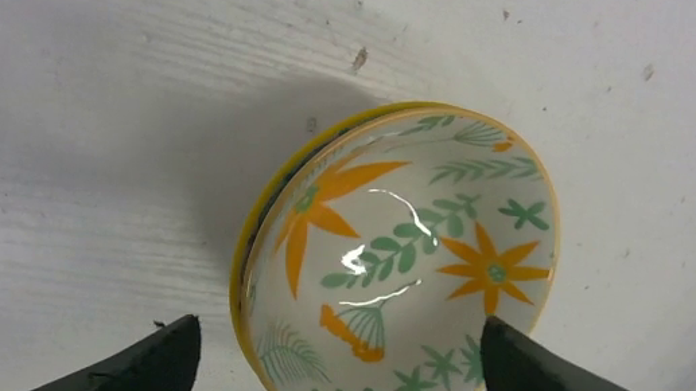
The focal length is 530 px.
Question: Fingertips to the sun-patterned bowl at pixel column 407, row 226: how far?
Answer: 88 mm

